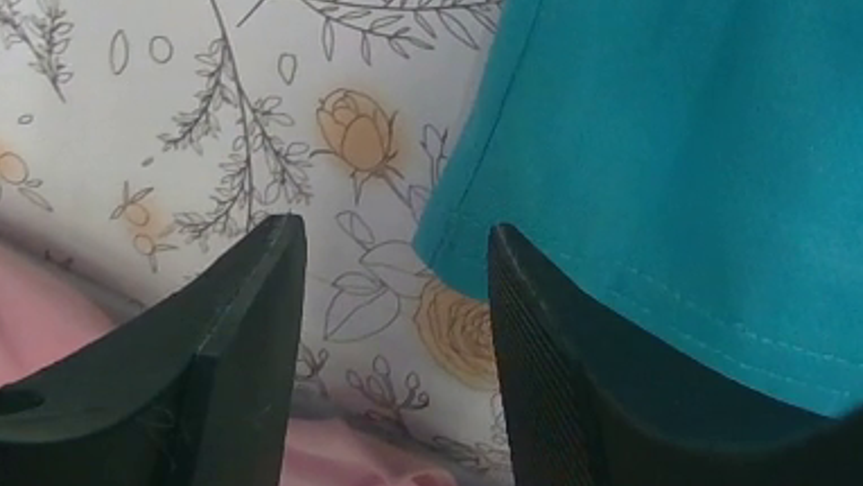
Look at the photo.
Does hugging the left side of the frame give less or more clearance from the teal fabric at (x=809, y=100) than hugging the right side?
more
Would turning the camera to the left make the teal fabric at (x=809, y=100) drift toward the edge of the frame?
yes
